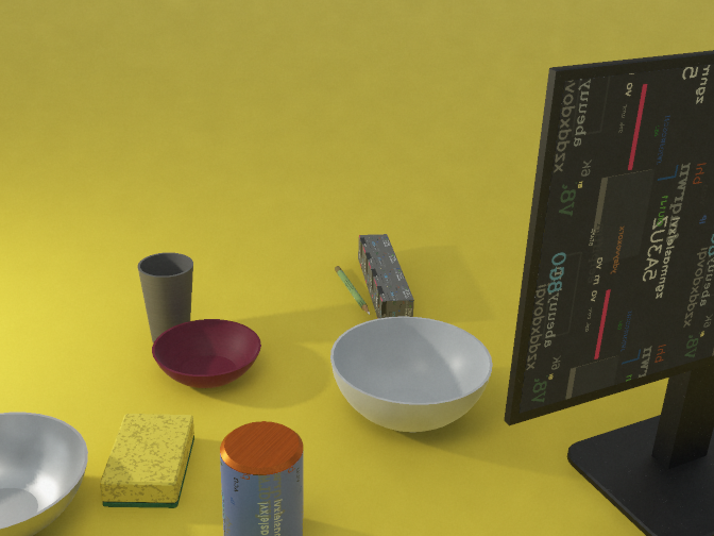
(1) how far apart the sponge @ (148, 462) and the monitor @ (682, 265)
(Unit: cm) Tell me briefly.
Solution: They're about 54.2 centimeters apart.
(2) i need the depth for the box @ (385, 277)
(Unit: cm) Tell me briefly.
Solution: The box @ (385, 277) sits about 125.7 centimeters away.
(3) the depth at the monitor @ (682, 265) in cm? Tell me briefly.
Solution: Maybe 80.9 centimeters.
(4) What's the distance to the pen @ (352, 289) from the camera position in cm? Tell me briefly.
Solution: Roughly 128.9 centimeters from the viewpoint.
